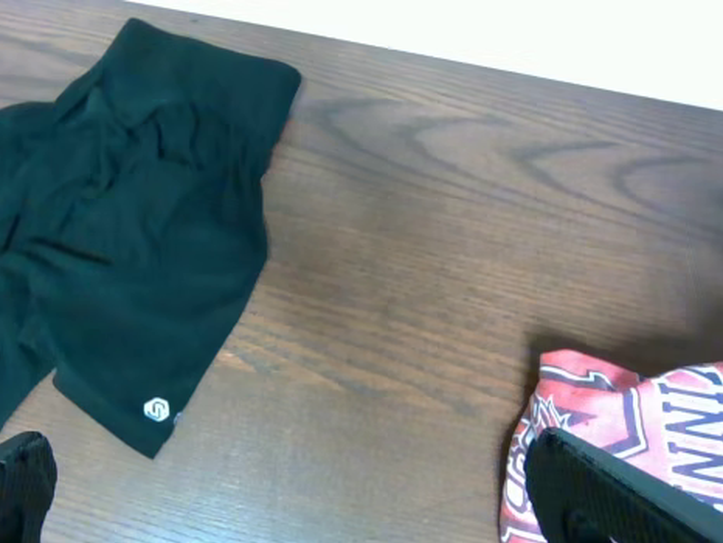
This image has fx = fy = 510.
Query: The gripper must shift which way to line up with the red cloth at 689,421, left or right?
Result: The red cloth at 689,421? right.
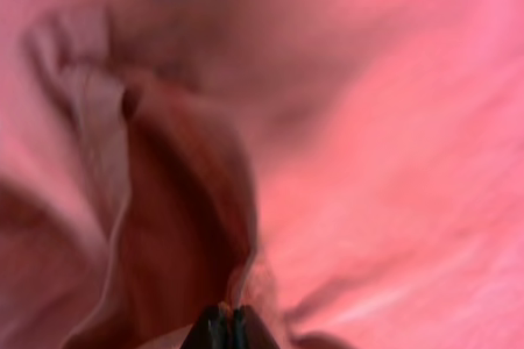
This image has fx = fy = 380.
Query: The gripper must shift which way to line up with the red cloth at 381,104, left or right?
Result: The red cloth at 381,104? right.
